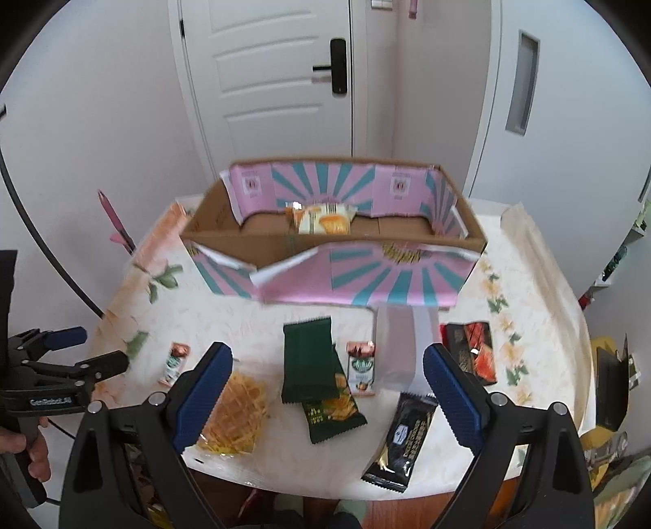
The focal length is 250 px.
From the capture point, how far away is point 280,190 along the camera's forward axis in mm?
360

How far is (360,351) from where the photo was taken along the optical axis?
0.241 metres

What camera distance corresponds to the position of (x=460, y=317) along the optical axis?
267 mm

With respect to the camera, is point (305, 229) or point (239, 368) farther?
point (305, 229)

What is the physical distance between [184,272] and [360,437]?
322mm

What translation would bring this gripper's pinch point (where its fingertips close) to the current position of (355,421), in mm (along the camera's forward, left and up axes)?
(64, -25, -90)

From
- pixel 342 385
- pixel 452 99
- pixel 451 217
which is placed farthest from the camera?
pixel 452 99

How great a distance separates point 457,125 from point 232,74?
101.2 centimetres

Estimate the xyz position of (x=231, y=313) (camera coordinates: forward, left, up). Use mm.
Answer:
(286, 115, -43)

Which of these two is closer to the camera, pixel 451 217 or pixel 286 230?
pixel 451 217

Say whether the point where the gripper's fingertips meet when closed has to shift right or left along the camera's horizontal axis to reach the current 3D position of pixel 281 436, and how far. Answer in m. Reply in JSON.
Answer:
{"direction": "left", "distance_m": 0.042}

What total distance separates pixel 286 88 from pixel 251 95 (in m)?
0.169

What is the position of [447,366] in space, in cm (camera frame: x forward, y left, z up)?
(8.7, -4.8, -3.6)

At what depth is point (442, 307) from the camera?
27.7 cm

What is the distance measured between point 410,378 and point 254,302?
0.648ft

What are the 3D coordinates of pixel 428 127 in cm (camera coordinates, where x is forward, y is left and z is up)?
(53.1, -26.9, 39.3)

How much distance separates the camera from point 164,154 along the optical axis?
84.2 cm

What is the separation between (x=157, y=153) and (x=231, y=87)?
45.0 cm

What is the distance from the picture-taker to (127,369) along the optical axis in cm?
23.0

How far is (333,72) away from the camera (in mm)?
781

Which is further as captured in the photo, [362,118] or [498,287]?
[362,118]

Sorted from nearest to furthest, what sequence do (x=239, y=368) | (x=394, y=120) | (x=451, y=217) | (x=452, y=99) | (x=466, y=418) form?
(x=466, y=418) < (x=239, y=368) < (x=451, y=217) < (x=452, y=99) < (x=394, y=120)

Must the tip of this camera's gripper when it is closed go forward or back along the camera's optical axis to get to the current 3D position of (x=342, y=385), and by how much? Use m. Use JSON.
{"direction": "forward", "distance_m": 0.089}

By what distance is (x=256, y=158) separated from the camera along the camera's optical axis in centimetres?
114.4

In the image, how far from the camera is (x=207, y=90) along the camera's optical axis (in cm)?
83.3

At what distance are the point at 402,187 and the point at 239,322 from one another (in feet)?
0.940

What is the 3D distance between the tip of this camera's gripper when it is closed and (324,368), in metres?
0.104
